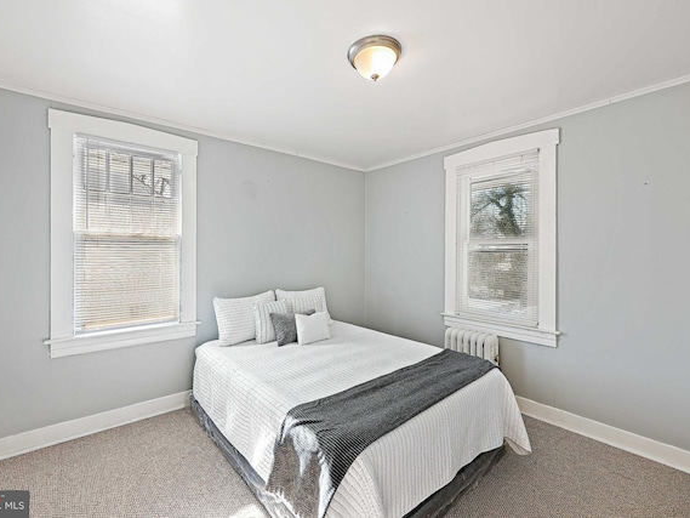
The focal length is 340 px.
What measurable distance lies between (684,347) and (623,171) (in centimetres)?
124

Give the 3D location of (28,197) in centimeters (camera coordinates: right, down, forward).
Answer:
(-220, -43, 226)

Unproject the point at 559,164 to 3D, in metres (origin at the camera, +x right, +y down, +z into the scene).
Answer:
(1.72, -0.76, 2.78)

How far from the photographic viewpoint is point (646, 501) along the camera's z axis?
1.95 m

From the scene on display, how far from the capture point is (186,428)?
2602mm

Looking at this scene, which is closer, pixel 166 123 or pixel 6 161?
pixel 6 161

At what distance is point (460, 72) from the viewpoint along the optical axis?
6.98 feet

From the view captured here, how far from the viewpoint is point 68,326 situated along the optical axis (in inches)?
94.8

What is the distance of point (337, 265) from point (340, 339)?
1.26 meters

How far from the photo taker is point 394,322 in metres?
4.07

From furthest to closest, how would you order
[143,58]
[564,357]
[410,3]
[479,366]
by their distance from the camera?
[564,357], [479,366], [143,58], [410,3]

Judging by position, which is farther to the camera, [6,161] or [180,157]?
[180,157]

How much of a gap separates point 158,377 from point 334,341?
1532 millimetres

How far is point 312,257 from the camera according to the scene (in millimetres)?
3893

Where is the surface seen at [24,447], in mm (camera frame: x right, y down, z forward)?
(-2207, 1295, 2244)

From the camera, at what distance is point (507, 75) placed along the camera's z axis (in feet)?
7.17

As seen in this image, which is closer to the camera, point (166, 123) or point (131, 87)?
point (131, 87)

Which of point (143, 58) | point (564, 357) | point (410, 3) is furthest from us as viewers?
point (564, 357)

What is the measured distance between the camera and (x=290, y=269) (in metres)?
3.69

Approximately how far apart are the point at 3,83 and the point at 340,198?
3.00 meters

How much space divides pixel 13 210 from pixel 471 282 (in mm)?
3714

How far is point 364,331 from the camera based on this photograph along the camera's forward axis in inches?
128

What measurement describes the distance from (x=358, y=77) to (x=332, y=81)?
17 centimetres
